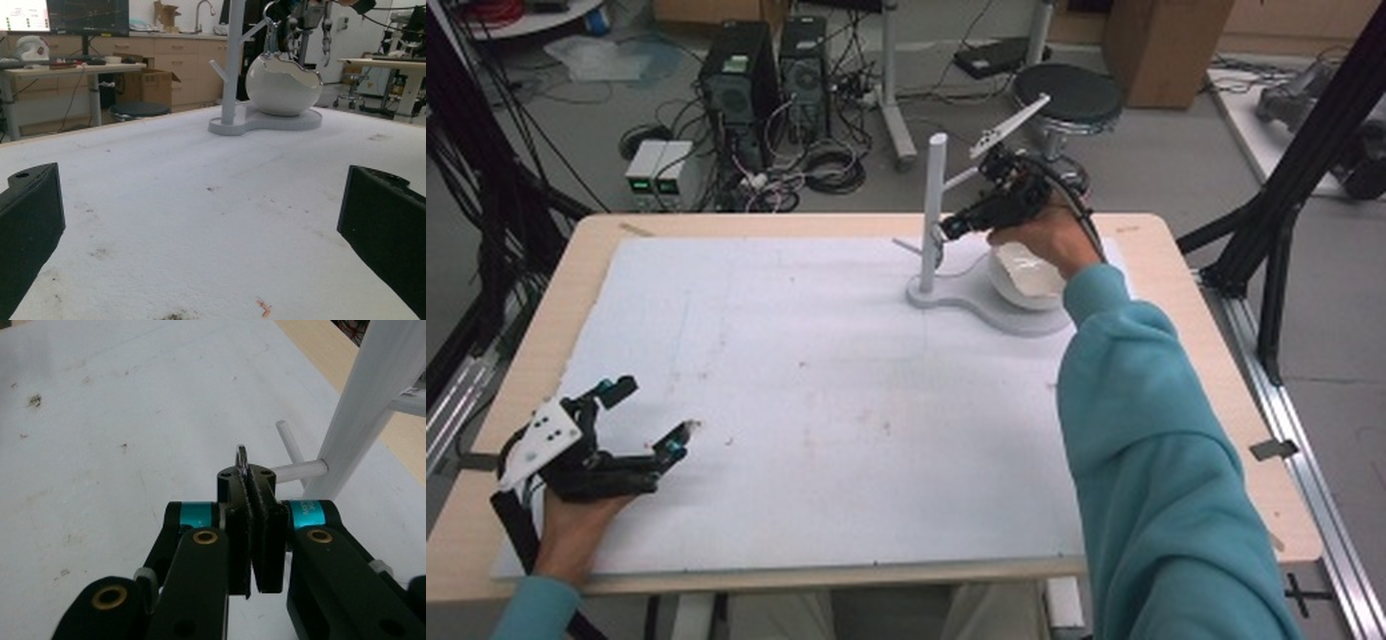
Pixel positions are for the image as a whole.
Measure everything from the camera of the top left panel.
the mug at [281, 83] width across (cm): 13.0
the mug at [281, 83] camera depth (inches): 19.0
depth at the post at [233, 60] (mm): 429
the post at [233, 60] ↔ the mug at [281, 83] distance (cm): 10.8
